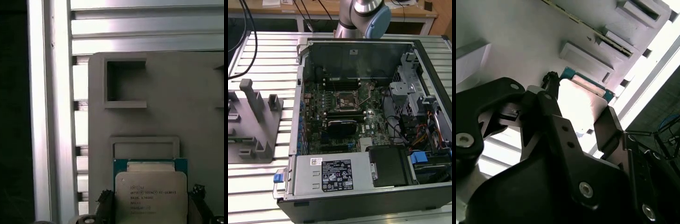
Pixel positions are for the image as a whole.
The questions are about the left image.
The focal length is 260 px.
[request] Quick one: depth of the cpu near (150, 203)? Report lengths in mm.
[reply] The camera is 151 mm from the cpu near (150, 203).
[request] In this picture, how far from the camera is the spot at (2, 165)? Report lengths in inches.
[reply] About 43.3 in.
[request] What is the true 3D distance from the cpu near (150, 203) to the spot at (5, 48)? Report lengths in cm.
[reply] The distance is about 108.9 cm.
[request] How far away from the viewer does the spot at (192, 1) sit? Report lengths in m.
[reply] It's about 0.216 m away.
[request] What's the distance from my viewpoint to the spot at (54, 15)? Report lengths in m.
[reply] The depth is 0.227 m.
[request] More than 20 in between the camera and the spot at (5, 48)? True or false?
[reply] true
